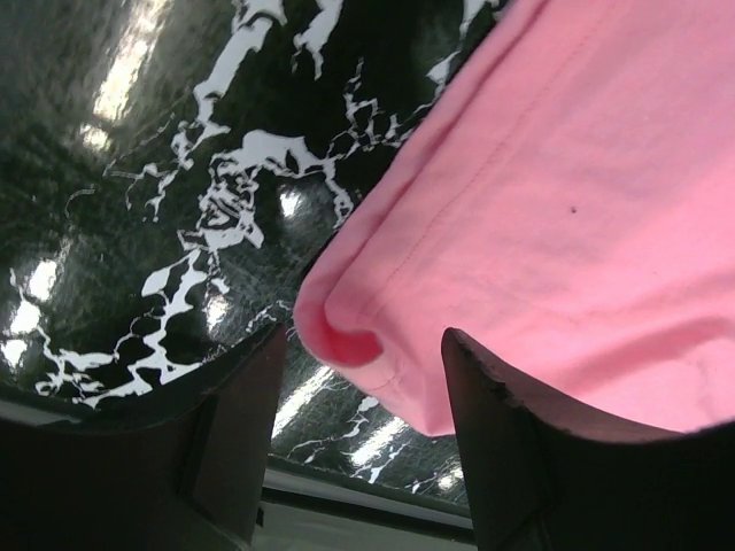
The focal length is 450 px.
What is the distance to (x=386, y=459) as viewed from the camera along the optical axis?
259mm

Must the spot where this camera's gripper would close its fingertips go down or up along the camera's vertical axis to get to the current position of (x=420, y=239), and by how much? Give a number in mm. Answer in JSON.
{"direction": "up", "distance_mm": 34}

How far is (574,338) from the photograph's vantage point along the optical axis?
0.209 meters

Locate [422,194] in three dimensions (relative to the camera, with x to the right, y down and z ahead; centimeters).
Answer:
(1.8, -2.9, 15.2)

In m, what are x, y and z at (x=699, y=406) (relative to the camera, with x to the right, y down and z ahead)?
(0.199, 0.076, 0.266)

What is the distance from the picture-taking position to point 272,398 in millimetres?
134

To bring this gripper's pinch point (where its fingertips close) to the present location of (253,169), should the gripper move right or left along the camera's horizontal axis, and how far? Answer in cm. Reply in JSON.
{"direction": "left", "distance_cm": 3.5}

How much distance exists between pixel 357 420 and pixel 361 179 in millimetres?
135

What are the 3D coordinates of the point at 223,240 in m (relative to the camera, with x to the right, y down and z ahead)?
(-0.051, -0.014, 0.157)

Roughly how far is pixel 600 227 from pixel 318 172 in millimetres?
110

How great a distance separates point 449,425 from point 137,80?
173 millimetres

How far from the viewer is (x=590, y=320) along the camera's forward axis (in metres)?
0.203

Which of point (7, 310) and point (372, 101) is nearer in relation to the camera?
point (372, 101)

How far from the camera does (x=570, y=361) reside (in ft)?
0.718

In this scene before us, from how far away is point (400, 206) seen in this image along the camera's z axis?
153mm

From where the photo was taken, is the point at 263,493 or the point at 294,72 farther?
the point at 263,493

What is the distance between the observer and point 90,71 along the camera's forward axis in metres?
0.120

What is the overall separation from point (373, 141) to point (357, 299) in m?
0.060

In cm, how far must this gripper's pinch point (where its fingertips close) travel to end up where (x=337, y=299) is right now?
2.6

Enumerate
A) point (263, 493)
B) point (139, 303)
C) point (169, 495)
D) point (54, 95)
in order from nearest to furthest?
point (169, 495) → point (54, 95) → point (139, 303) → point (263, 493)

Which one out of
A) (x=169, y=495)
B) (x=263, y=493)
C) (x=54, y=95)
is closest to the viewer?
(x=169, y=495)

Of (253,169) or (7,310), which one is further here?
(7,310)

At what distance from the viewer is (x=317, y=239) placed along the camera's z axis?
0.529 ft

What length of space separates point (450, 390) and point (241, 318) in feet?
0.286

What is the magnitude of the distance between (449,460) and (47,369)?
0.213 m

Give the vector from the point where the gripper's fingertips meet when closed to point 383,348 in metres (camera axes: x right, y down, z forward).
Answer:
(0.007, 0.005, 0.010)

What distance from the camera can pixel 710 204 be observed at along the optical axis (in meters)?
0.171
